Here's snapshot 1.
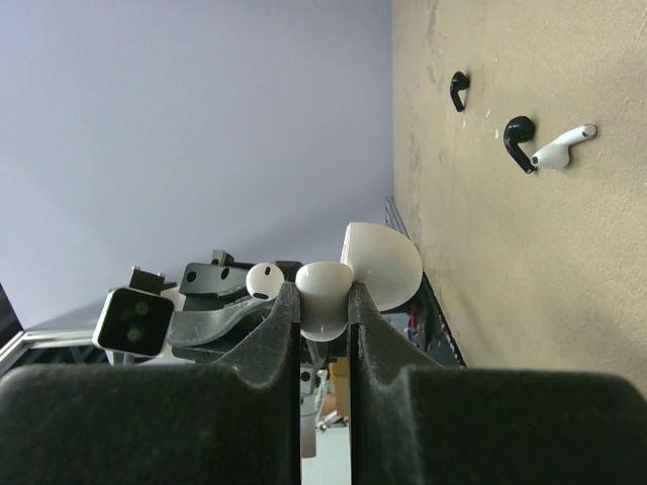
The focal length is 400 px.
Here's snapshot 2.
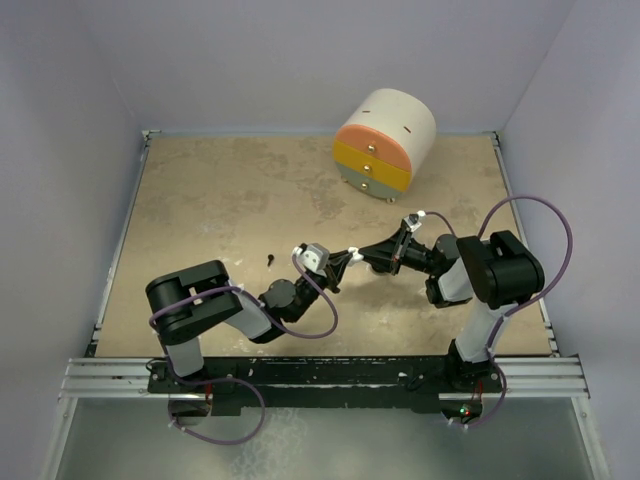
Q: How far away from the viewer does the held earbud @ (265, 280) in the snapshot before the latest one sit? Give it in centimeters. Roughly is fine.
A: 17 centimetres.
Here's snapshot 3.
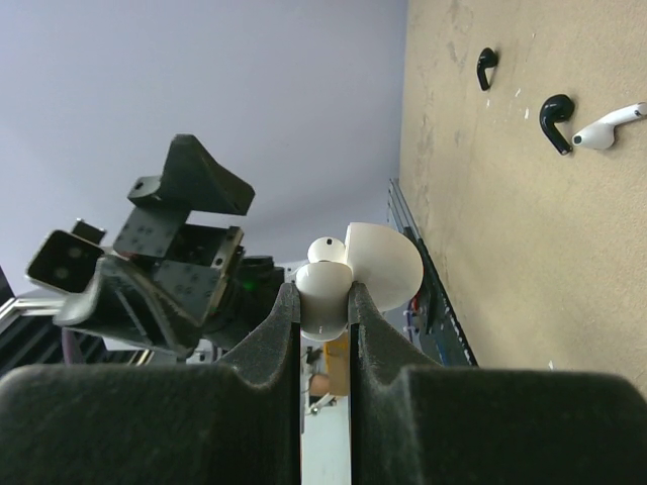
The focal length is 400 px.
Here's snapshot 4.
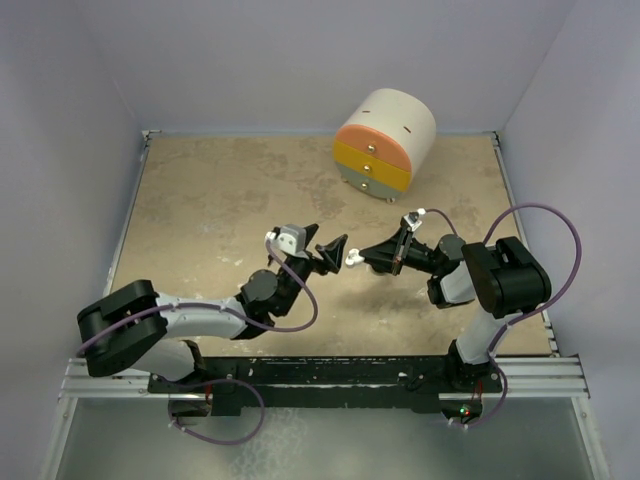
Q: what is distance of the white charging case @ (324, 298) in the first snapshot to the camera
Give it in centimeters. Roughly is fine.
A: 13 centimetres.
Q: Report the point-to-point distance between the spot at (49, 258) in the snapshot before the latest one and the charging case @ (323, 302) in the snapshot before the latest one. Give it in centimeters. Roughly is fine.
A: 26 centimetres.
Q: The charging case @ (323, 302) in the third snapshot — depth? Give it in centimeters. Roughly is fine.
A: 13 centimetres.
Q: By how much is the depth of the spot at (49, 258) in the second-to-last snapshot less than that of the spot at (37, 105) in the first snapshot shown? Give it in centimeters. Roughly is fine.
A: 47 centimetres.
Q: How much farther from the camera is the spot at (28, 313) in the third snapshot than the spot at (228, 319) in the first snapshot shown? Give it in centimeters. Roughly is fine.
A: 74 centimetres.
